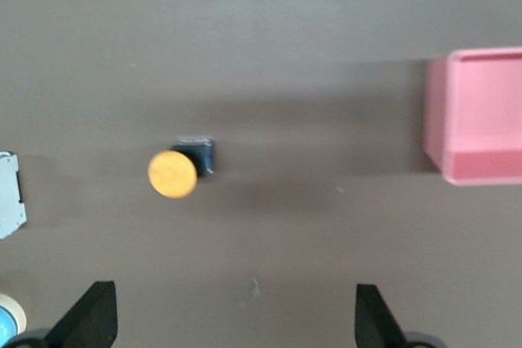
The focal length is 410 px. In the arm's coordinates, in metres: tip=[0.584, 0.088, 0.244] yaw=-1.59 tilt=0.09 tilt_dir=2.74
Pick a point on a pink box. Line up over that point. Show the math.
Pink box: at (513, 114)
Going straight down, the gripper lands at: (261, 157)
Gap right in the picture: about 0.242 m
Gap up in the picture: about 0.042 m
Picture right, in the arm's axes = (cos(yaw), sin(yaw)) = (cos(-1.59), sin(-1.59)) = (-0.019, -1.000)
Picture up, in the arm's axes = (-sin(yaw), cos(yaw)) = (1.000, -0.019)
Move = gap right * picture right + gap up * picture up = 0.242 * (-0.019, -1.000) + 0.042 * (1.000, -0.019) = (0.037, -0.243) m
New position = tip + move = (0.584, 0.088) + (0.037, -0.243) = (0.621, -0.155) m
Length of the move = sqrt(0.037^2 + (-0.243)^2) = 0.246 m
Lined up before moving (within 0.02 m)? 0.246 >= 0.02, so no
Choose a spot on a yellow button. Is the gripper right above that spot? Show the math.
Yellow button: at (172, 171)
Going straight down, the gripper lands at: (261, 157)
Gap right in the picture: about -0.070 m
Gap up in the picture: about 0.006 m, ignoring height (the point only appears below the landing spot because of the viewpoint)
Picture right, in the arm's axes = (cos(yaw), sin(yaw)) = (cos(-1.59), sin(-1.59)) = (-0.019, -1.000)
Picture up, in the arm's axes = (-sin(yaw), cos(yaw)) = (1.000, -0.019)
Move = gap right * picture right + gap up * picture up = -0.070 * (-0.019, -1.000) + 0.006 * (1.000, -0.019) = (0.007, 0.070) m
New position = tip + move = (0.584, 0.088) + (0.007, 0.070) = (0.591, 0.158) m
Length of the move = sqrt(0.007^2 + 0.070^2) = 0.070 m
Lined up (within 0.02 m)? 0.070 >= 0.02, so no
